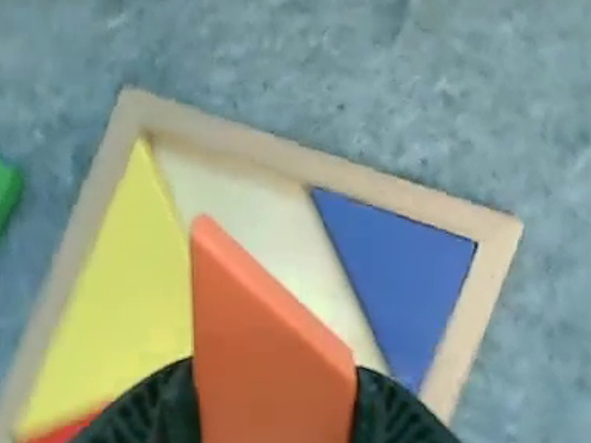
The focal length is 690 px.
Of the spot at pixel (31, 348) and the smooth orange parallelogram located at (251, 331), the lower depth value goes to the smooth orange parallelogram located at (251, 331).
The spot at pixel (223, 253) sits 0.108 metres from the camera.
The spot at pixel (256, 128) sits 0.210 metres from the camera.
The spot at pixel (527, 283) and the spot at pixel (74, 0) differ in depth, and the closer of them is the spot at pixel (527, 283).
